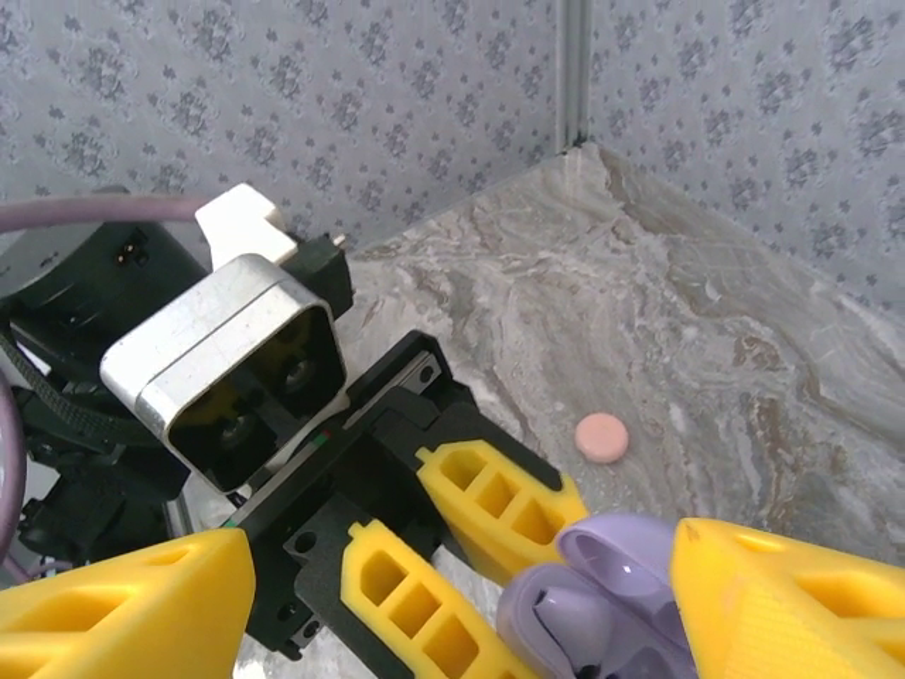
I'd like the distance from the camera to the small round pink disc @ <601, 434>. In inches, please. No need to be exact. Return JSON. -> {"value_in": 20}
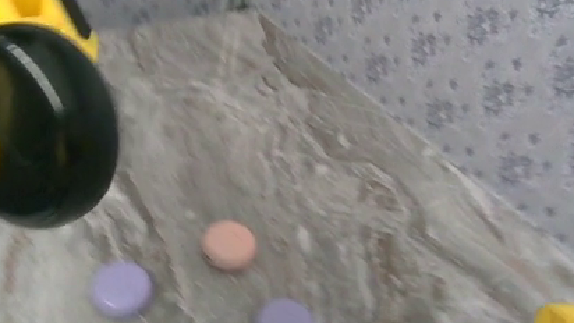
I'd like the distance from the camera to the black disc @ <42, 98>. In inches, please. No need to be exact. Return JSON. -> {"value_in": 5}
